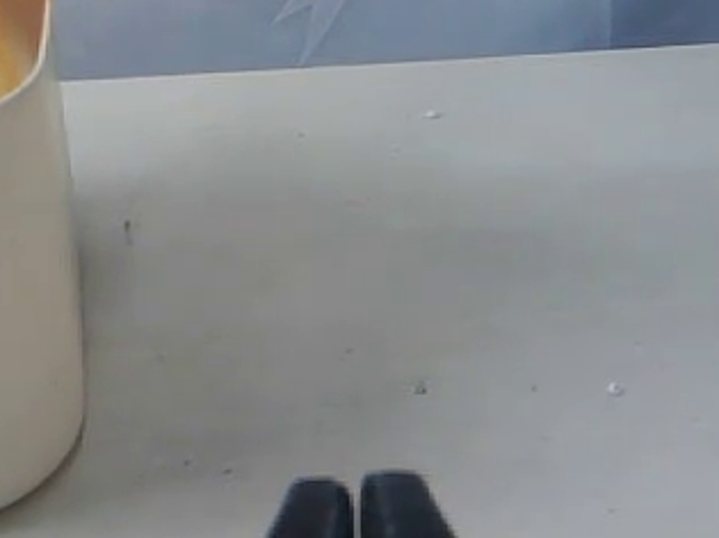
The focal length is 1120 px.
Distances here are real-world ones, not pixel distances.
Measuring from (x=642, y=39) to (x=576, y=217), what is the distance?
1.176ft

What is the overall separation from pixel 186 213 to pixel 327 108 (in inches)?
5.35

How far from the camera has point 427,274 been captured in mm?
509

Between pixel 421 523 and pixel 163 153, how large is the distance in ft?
1.719

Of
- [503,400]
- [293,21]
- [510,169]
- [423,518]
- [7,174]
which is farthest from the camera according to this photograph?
[293,21]

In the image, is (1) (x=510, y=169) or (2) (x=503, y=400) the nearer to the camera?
(2) (x=503, y=400)

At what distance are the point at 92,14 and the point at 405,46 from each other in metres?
0.228

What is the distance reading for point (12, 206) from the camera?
13.08 inches

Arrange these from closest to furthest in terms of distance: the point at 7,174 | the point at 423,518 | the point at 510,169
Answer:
the point at 423,518 < the point at 7,174 < the point at 510,169

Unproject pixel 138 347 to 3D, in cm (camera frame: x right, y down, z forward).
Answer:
(-9.2, 3.3, 46.6)

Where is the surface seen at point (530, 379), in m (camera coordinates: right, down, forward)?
(0.067, 0.044, 0.445)

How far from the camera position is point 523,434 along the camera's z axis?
41.8 centimetres

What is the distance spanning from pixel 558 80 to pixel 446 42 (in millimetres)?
175

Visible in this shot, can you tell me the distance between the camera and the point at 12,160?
0.324 metres

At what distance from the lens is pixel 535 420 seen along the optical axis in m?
0.425

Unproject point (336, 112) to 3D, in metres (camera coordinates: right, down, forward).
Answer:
(-0.013, -0.091, 0.651)

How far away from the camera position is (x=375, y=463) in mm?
406

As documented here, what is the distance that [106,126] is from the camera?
63.6 centimetres

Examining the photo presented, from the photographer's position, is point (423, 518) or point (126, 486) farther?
point (126, 486)

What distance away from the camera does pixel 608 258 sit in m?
0.518

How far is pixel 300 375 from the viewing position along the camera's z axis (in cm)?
44.9

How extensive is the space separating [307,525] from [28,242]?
262mm

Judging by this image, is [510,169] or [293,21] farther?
[293,21]
